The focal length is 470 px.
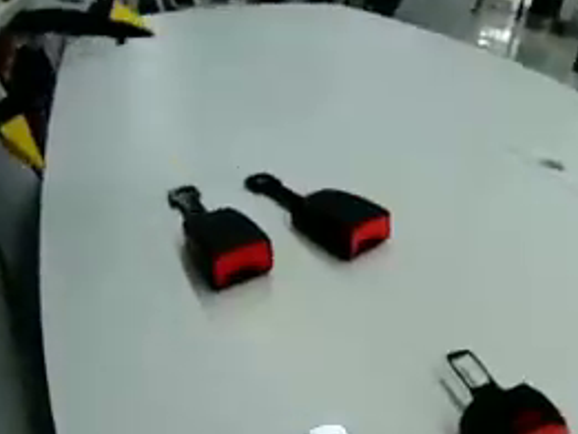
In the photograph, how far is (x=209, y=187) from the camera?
0.474 metres

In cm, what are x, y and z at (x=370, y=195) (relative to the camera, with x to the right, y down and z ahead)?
(7.8, -2.1, 45.2)

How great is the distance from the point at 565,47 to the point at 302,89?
4481mm

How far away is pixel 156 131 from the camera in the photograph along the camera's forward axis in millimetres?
630

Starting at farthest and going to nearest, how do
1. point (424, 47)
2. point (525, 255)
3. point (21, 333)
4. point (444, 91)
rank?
point (424, 47), point (444, 91), point (525, 255), point (21, 333)

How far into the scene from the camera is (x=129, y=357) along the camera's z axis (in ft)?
0.909

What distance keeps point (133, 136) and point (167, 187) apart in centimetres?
19.1

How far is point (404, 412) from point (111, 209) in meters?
0.341

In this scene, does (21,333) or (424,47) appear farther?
(424,47)

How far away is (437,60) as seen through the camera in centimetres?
111.5

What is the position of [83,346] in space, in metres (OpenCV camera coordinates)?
(-0.142, 0.077, 0.286)

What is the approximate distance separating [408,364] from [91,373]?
0.654 feet

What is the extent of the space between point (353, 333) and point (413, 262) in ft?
0.312

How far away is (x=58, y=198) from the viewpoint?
1.569 ft

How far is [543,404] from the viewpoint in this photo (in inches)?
7.90

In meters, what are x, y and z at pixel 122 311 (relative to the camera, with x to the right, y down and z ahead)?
(-0.120, 0.060, 0.315)

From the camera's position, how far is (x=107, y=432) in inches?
8.97

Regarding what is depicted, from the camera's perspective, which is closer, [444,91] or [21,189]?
[21,189]

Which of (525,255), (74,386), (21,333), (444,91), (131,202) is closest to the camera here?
(74,386)

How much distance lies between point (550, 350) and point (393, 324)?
4.33 inches

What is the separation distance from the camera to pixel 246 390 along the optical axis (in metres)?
0.252

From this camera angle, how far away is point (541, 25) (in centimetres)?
429.2

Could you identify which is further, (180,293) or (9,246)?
(9,246)
